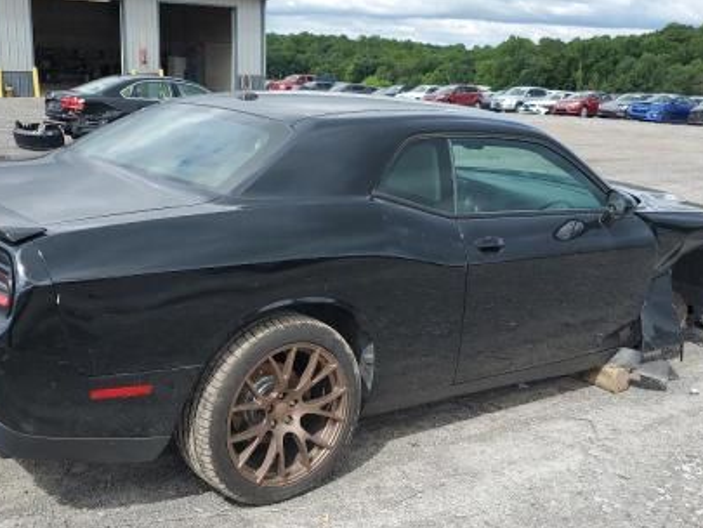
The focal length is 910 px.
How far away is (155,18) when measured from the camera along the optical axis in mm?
36115

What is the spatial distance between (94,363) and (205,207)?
0.75 m

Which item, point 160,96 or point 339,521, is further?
point 160,96

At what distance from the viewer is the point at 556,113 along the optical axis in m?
46.9

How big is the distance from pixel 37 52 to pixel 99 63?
10.1 feet

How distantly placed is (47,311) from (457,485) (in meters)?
1.92

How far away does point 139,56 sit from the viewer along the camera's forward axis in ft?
117

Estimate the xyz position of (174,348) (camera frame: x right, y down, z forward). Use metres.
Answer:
(-0.63, 0.30, 3.21)

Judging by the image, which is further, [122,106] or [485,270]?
[122,106]

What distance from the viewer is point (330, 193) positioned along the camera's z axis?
12.3 feet

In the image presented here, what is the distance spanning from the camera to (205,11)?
42929mm

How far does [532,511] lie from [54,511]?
6.29 ft

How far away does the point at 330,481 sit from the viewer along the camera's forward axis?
387 centimetres

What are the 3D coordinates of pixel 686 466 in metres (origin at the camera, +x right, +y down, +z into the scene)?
(1.57, 0.95, 4.23)

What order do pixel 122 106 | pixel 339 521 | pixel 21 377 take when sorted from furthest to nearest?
pixel 122 106
pixel 339 521
pixel 21 377

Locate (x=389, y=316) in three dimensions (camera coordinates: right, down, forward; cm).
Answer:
(16, 23, 384)

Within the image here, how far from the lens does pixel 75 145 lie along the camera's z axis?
467cm

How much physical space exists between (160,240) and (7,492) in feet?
4.15

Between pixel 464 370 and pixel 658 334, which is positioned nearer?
pixel 464 370

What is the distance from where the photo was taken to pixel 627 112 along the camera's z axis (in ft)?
149

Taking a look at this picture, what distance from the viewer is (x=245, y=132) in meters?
4.04

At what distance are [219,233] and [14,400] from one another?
923 millimetres

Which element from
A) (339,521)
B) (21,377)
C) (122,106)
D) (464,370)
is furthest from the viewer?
(122,106)
